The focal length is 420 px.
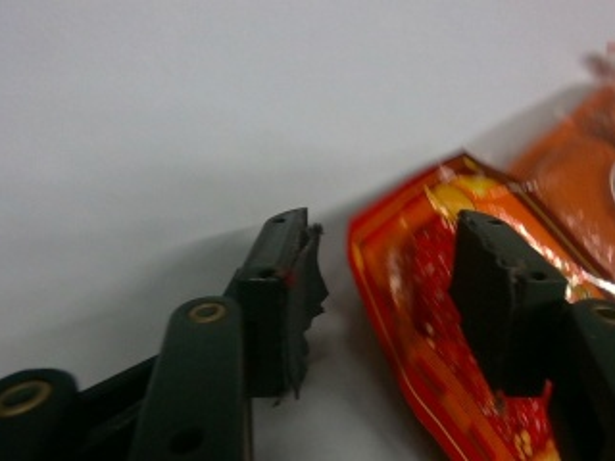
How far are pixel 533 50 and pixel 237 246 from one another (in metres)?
0.195

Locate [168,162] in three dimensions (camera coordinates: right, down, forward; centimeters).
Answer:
(-4.3, -2.1, 13.5)

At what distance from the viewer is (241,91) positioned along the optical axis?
152 millimetres

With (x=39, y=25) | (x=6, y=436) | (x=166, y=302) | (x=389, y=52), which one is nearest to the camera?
(x=6, y=436)

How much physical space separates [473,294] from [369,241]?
3.7cm

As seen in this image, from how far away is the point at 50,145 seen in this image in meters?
0.128

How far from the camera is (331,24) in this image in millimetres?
177

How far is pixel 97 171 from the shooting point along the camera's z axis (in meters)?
0.128

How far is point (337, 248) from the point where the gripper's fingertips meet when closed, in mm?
29

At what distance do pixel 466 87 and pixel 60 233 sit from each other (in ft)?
0.555

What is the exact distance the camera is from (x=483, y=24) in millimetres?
211

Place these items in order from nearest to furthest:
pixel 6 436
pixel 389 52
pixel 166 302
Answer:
pixel 6 436
pixel 166 302
pixel 389 52

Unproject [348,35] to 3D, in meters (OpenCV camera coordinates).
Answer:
(0.018, -0.084, 0.177)

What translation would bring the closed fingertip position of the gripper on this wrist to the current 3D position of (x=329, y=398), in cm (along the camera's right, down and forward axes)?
(-1.3, 4.2, 1.0)

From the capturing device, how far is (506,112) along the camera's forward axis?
0.615 ft

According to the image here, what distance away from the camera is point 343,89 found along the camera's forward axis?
0.164m

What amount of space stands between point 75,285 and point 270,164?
67 millimetres

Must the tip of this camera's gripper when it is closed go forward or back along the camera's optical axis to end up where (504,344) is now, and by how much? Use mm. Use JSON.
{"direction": "back", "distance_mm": 38}

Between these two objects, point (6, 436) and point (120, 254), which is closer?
point (6, 436)

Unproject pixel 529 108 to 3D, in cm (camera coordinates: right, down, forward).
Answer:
(10.8, -5.9, 19.4)

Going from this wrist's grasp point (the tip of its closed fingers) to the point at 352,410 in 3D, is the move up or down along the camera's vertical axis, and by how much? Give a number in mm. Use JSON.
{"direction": "down", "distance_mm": 46}

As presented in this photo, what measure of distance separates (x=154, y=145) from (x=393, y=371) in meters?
0.102

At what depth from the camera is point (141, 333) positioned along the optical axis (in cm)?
11.6

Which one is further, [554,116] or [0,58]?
[554,116]

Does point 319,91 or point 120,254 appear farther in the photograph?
point 319,91

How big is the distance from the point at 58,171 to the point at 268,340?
8.9cm

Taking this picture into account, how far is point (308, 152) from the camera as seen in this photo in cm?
15.0
